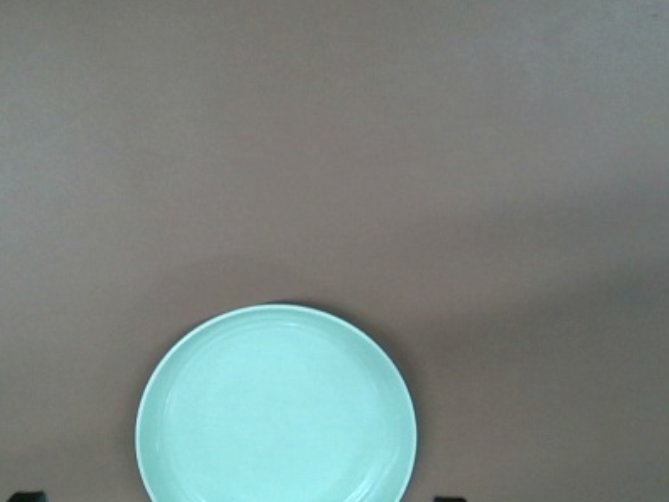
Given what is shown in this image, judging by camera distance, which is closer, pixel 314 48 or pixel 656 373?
pixel 314 48

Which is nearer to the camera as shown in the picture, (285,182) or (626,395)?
(285,182)

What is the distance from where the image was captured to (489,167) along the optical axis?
1.521 feet

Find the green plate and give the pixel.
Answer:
(277,435)

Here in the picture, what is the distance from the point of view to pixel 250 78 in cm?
44.4

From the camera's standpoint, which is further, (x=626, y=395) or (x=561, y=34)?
(x=626, y=395)

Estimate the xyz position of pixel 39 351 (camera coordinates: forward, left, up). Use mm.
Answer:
(456, 214, -73)

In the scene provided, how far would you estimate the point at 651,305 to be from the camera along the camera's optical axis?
484mm

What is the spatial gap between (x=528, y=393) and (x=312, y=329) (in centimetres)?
16.7

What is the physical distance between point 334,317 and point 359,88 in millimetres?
157

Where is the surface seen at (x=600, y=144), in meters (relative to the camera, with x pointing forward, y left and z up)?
(0.467, -0.184, 0.074)

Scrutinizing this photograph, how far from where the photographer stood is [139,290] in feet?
1.496

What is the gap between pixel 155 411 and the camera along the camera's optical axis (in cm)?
45.2

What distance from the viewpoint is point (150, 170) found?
0.446 metres

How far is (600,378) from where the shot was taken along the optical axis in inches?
19.22

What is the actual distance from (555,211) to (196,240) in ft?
0.831

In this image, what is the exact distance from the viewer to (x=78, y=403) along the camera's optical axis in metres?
0.463

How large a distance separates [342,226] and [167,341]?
150 millimetres
